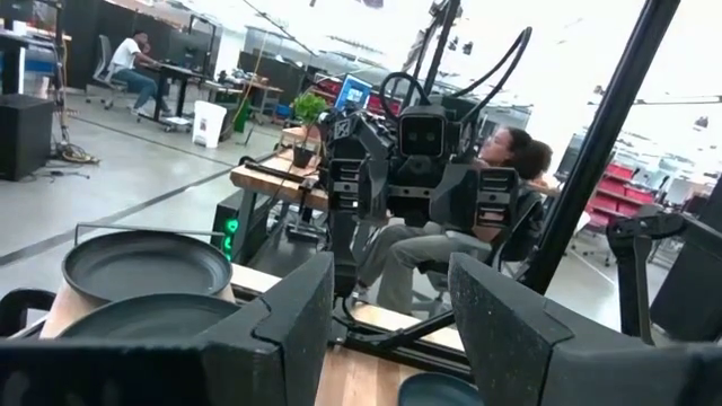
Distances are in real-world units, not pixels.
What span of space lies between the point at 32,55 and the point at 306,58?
2.858 meters

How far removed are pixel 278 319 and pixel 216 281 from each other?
508 millimetres

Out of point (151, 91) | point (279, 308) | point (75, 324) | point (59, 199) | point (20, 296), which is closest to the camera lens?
point (279, 308)

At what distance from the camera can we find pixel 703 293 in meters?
3.036

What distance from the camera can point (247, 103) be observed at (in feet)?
17.174

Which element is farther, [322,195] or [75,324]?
[322,195]

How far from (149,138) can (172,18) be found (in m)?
1.667

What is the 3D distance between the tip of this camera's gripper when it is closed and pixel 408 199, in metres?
0.265

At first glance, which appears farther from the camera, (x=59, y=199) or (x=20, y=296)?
(x=59, y=199)

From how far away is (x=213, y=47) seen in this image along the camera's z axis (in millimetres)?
5050

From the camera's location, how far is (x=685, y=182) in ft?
14.416

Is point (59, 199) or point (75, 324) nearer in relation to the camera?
point (75, 324)

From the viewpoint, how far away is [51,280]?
1910 mm

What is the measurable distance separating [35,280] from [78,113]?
14.273 feet

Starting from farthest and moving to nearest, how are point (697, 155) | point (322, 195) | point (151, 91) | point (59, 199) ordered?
point (151, 91)
point (697, 155)
point (59, 199)
point (322, 195)

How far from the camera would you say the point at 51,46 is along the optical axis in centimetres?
348.9

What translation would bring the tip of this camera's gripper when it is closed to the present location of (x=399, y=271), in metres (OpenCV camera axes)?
(0.200, 0.358, 1.990)

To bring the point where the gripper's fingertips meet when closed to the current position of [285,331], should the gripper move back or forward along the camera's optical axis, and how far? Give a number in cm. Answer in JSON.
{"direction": "back", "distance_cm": 4.8}

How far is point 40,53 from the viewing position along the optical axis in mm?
3421

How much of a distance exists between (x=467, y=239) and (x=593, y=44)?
12.386 feet

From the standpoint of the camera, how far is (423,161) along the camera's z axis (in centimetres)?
37.3

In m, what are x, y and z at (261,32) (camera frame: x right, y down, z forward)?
(-1.384, -2.351, 4.924)

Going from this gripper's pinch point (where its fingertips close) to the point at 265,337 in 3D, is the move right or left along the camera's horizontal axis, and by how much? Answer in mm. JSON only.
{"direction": "left", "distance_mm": 26}

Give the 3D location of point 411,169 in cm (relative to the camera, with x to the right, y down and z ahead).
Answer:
(4.8, -3.6, 37.1)

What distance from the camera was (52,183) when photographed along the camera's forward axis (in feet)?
9.712

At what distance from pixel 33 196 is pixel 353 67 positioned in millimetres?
3639

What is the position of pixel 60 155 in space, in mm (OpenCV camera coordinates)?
(-2904, -484, 3463)
